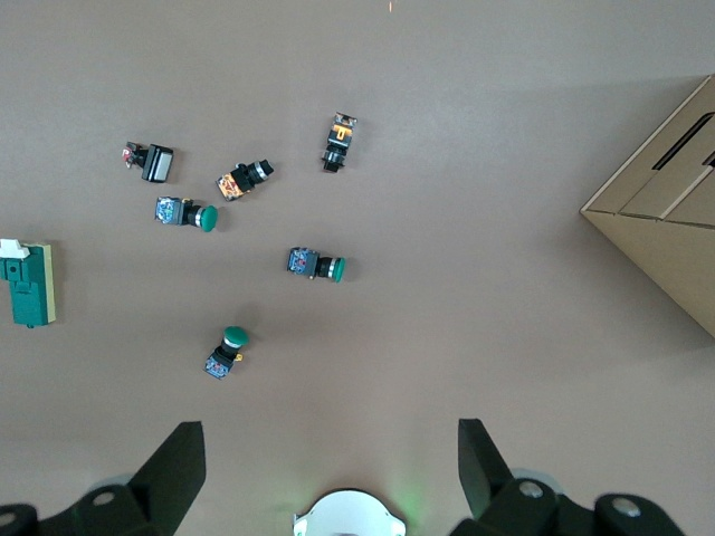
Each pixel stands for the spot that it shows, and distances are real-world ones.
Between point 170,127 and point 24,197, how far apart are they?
9.77 inches

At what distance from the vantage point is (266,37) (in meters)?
0.582

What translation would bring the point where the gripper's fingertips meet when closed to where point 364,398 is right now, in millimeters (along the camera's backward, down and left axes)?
(-523, 144, -18)

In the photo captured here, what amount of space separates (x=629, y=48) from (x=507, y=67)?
0.534ft

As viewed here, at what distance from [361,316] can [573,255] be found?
0.327 meters

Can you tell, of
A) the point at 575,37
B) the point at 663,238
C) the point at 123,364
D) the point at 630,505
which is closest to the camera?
the point at 630,505

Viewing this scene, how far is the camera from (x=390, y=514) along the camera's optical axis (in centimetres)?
72.9

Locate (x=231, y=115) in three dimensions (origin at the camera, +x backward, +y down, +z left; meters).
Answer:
(-0.603, -0.216, 0.180)

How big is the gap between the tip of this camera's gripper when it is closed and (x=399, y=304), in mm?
495

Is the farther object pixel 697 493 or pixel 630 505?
pixel 697 493

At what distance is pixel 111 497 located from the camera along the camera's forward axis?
0.338 feet

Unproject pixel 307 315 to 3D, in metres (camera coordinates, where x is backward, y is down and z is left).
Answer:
(-0.661, 0.070, 0.080)

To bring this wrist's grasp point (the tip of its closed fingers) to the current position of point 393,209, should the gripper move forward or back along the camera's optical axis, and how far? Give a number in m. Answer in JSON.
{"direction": "forward", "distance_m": 0.461}

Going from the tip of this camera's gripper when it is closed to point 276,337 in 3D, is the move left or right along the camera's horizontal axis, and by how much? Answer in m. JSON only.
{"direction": "left", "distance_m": 0.119}

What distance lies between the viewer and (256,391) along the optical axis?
2.261ft

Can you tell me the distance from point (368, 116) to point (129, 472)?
699mm

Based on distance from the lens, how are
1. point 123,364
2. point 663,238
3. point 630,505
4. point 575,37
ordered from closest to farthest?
point 630,505 → point 663,238 → point 575,37 → point 123,364

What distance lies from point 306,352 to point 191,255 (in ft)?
0.748

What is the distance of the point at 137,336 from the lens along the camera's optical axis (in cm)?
67.5

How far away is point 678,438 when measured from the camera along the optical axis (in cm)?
68.9

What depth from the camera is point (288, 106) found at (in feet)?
1.965

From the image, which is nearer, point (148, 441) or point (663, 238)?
point (663, 238)

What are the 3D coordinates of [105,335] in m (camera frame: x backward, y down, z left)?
(-0.676, 0.104, 0.401)

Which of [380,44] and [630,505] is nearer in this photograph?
[630,505]

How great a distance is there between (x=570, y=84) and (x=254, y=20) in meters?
0.438

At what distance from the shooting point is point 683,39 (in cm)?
57.0

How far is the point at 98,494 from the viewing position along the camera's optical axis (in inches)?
4.08
